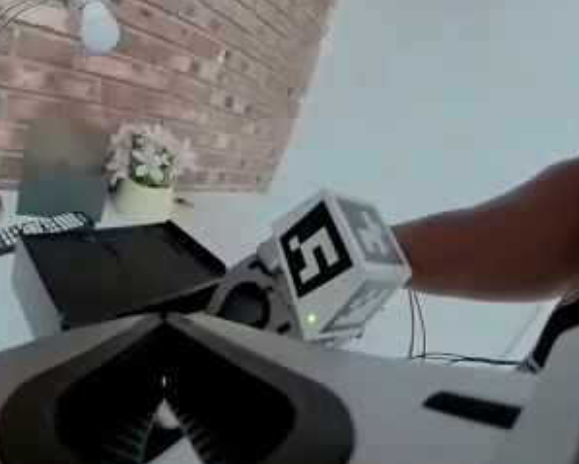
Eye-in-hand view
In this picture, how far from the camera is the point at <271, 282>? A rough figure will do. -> Its depth is about 27 cm.
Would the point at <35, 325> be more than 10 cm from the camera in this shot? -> yes
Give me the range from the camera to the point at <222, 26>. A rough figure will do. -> The point at <222, 26> sits about 63 cm away.
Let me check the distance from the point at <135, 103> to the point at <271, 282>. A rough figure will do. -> Roughly 51 cm.
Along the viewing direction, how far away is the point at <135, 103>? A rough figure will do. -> About 53 cm.
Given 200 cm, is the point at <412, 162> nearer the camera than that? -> yes
